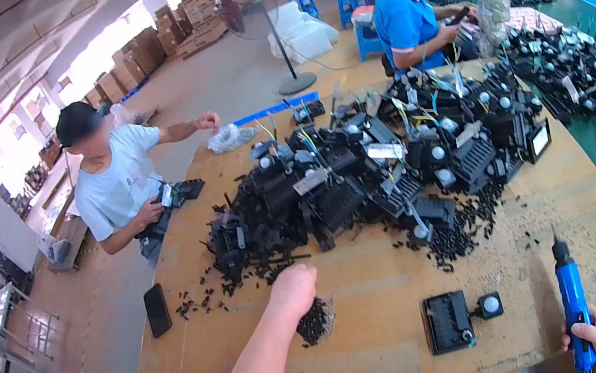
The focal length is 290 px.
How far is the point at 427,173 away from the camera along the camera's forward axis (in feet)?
2.037

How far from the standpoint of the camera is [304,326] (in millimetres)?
520

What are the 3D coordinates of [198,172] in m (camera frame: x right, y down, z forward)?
(-0.375, -0.052, 1.049)

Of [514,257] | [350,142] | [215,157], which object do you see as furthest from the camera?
[215,157]

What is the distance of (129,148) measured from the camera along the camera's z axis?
109.7 cm

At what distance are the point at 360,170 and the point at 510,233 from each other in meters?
0.350

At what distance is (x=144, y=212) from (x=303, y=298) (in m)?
0.859

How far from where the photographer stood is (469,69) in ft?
2.619

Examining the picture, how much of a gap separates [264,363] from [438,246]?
0.383m

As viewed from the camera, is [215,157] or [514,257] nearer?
[514,257]

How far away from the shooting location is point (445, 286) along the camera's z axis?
1.502 ft

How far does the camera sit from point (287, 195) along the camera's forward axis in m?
0.654

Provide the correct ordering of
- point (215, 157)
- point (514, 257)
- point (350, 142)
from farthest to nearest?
point (215, 157)
point (350, 142)
point (514, 257)

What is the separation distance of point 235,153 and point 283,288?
65.5 cm

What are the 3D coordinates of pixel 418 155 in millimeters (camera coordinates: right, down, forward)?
(263, -70, 603)

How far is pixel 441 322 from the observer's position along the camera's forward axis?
15.89 inches

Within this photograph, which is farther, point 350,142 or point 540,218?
point 350,142

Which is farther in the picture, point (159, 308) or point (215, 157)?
point (215, 157)

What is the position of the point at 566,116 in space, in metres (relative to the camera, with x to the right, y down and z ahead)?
(0.740, -0.214, 0.540)

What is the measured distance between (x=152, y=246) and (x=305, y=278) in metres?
0.945

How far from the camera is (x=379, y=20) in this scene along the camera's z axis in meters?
1.023

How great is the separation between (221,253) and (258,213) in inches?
5.27

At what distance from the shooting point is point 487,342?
353 mm
